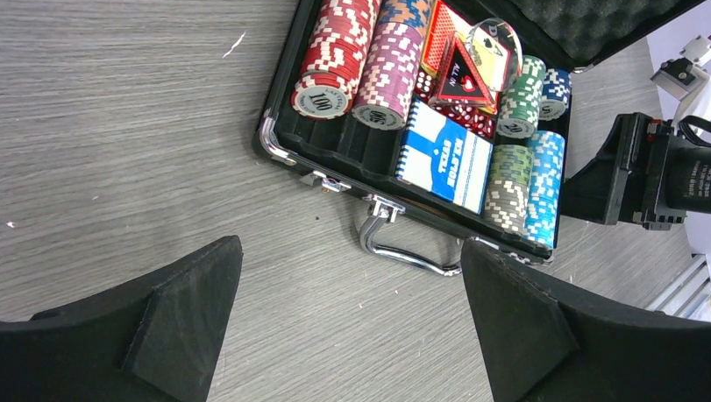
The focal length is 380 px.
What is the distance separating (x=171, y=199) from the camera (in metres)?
0.22

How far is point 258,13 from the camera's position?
26.1cm

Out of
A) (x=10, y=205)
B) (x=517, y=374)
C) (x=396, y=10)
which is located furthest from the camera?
(x=396, y=10)

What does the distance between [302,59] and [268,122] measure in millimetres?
54

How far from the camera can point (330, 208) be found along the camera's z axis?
27.7 centimetres

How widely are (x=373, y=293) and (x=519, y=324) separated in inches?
7.81

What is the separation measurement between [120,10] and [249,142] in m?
0.10

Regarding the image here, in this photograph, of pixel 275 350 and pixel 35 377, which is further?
pixel 275 350

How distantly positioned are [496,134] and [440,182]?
0.11m

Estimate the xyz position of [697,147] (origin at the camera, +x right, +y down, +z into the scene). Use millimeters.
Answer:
(299, -47, 326)

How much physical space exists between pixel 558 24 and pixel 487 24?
92mm

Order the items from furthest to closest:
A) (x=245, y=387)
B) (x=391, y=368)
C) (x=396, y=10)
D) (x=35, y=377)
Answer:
(x=391, y=368), (x=396, y=10), (x=245, y=387), (x=35, y=377)

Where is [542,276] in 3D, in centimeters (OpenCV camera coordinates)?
(5.1, 2.0, 10.2)

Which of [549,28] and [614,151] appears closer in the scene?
[614,151]

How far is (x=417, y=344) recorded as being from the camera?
30.8 cm

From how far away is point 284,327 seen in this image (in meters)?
0.25

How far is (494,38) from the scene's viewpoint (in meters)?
0.34

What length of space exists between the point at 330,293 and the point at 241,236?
0.08m

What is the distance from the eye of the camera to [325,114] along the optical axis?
0.26m

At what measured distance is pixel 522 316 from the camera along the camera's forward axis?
0.10 metres

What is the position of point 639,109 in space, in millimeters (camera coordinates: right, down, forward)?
(432, -140, 568)

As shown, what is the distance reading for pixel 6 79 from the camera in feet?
0.62

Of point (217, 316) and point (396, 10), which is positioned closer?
point (217, 316)
